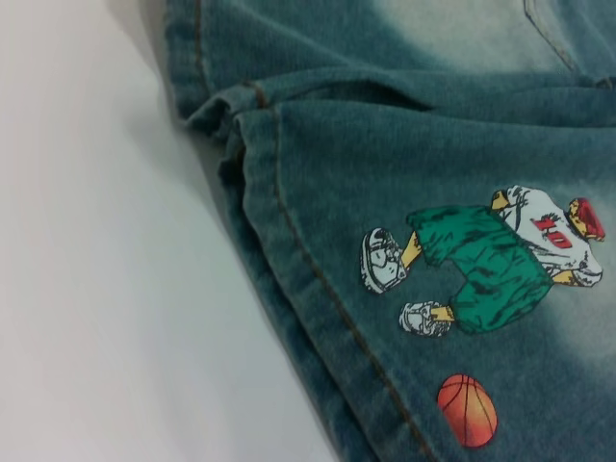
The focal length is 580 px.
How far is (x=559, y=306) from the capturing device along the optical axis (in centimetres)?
27.2

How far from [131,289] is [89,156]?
0.05 meters

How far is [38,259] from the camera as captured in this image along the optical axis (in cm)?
17.9

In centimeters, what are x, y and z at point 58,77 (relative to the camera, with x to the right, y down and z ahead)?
(-8.5, -5.6, 20.7)

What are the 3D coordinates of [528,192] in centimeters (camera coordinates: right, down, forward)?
(11.2, -2.3, 29.4)

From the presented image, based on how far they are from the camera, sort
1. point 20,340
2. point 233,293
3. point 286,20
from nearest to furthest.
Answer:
point 20,340 < point 233,293 < point 286,20

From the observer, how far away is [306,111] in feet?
0.75

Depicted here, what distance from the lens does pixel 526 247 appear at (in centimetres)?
27.6

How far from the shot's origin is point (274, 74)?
0.817 ft

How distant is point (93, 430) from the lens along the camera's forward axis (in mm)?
168

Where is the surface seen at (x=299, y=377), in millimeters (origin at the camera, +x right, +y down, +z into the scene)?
(-1, 48, 204)

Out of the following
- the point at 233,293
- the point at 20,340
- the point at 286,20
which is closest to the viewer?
the point at 20,340

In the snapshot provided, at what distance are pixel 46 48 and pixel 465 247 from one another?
0.18m

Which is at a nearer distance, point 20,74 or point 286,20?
point 20,74

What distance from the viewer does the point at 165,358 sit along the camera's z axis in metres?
0.18

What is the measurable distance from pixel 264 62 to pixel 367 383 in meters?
0.14

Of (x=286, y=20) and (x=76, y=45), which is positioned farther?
(x=286, y=20)

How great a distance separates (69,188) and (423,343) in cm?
14.1

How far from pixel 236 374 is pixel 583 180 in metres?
0.23

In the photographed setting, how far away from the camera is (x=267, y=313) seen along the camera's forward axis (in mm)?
208

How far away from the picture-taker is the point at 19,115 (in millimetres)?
195

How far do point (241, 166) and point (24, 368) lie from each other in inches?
3.88
